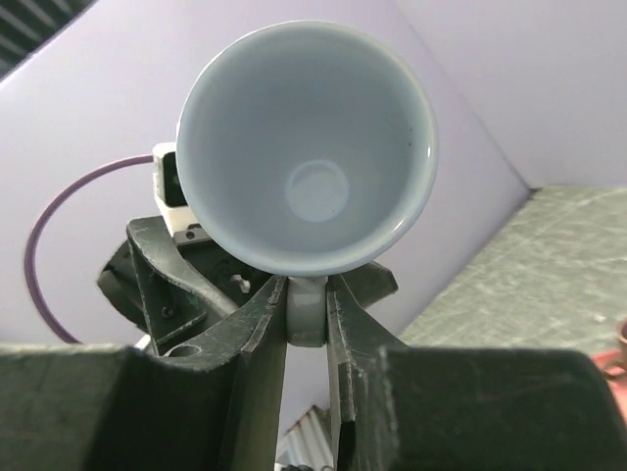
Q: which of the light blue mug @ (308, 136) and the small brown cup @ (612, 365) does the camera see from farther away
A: the small brown cup
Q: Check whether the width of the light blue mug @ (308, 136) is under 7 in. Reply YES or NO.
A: YES
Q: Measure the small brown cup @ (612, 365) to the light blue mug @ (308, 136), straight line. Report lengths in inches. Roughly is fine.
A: 21 in
